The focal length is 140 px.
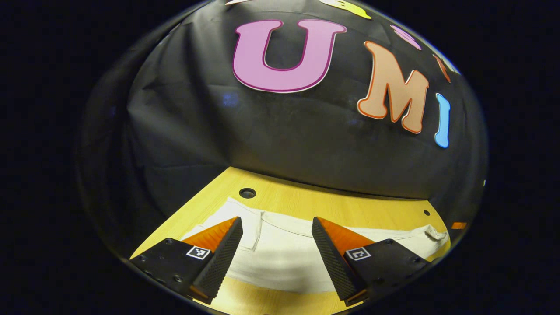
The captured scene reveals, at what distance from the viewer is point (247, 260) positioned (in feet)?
0.586

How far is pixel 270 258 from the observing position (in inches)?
7.70

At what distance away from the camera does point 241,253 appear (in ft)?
0.634
